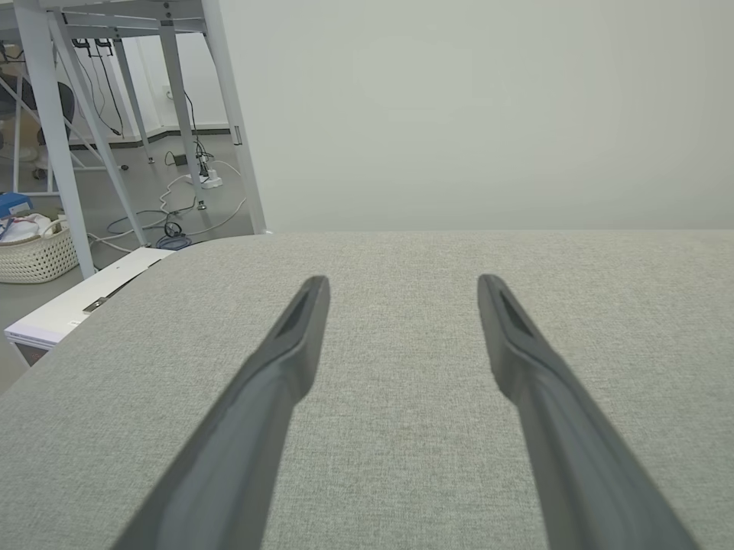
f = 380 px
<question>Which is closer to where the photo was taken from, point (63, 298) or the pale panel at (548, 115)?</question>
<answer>The pale panel at (548, 115).</answer>
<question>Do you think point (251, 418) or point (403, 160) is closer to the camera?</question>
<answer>Point (251, 418).</answer>
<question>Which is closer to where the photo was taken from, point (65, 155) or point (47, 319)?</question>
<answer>Point (47, 319).</answer>
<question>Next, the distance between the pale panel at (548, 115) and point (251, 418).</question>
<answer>Approximately 69.9 centimetres.</answer>
